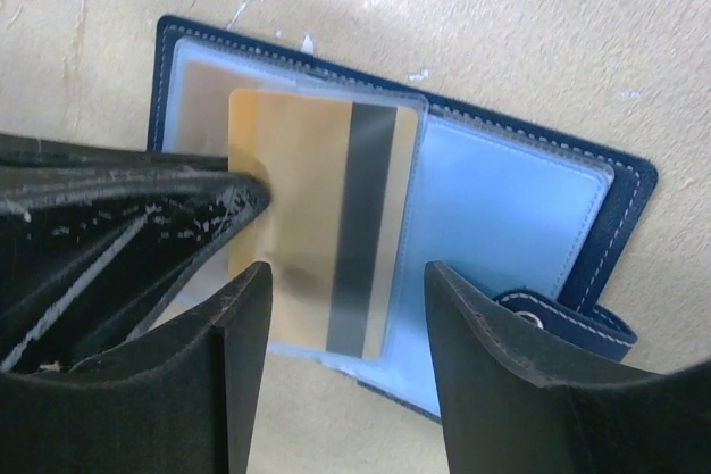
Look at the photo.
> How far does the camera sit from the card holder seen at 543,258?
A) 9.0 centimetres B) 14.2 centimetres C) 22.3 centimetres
B
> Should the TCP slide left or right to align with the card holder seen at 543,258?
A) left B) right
B
